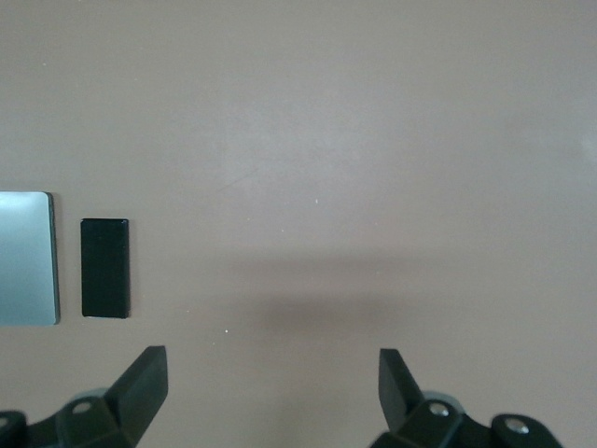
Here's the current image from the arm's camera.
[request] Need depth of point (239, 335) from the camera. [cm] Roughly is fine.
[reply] 58 cm
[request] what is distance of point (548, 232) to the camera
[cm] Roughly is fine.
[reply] 56 cm
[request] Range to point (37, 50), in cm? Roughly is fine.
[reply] 55 cm
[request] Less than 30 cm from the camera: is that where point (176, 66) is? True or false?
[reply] false
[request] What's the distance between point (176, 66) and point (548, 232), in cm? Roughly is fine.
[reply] 63 cm
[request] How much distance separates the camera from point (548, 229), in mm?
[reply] 556 mm
